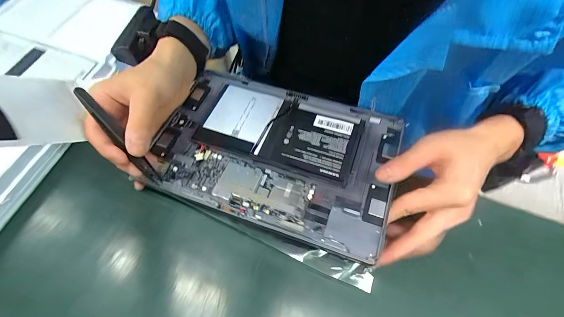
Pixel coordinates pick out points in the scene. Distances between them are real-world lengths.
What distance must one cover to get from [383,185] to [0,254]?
1.296 feet

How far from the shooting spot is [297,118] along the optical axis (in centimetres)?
33.5

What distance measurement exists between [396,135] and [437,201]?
86 millimetres

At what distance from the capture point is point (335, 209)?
27.7 cm

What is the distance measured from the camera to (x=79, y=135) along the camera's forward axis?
0.508 metres

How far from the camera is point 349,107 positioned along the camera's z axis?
34.0 centimetres

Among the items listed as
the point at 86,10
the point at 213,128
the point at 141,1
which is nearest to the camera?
the point at 213,128

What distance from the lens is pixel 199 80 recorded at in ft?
1.211

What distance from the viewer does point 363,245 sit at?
0.256m

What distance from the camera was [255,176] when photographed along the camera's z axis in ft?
0.979

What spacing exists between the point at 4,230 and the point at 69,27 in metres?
0.684

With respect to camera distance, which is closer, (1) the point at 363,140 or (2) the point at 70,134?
(1) the point at 363,140

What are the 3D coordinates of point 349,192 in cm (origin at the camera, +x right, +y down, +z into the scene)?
(6.6, 3.4, 28.4)

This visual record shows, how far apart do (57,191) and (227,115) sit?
8.18 inches

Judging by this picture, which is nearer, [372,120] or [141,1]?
[372,120]

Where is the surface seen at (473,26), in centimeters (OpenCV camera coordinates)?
(13.6, -9.4, 20.6)

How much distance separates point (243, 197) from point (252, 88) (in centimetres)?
14.7

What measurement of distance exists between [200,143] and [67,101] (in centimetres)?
32.7

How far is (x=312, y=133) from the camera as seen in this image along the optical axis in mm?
325

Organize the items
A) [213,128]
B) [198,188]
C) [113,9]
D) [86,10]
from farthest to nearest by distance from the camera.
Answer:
[113,9] > [86,10] > [213,128] > [198,188]

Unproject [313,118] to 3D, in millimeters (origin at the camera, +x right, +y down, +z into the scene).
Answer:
(36, -46, 335)

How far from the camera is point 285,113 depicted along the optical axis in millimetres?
339

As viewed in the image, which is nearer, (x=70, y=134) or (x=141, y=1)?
(x=70, y=134)
